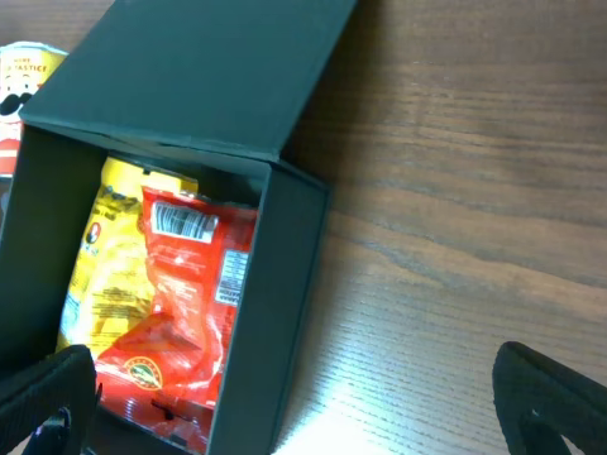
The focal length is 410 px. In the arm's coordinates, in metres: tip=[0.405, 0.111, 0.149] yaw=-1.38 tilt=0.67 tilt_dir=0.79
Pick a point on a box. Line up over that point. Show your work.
Box: at (178, 90)
Going straight down, the gripper lands at: (401, 312)
Offset right in the image ≈ -0.109 m
Offset up in the image ≈ 0.126 m
Image right, in the arm's axes = (cos(yaw), sin(yaw)) = (cos(-1.38), sin(-1.38)) = (0.190, -0.982)
Image up, in the arm's axes = (-sin(yaw), cos(yaw)) = (0.982, 0.190)
Move = offset right · image right + offset up · image up = -0.109 · (0.190, -0.982) + 0.126 · (0.982, 0.190) = (0.103, 0.131) m
Target = tip + move = (0.405, 0.111) + (0.103, 0.131) = (0.508, 0.242) m
Distance to move = √(0.103² + 0.131²) = 0.167 m
Lined up to begin with (within 0.02 m)? 0.167 ≥ 0.02, so no
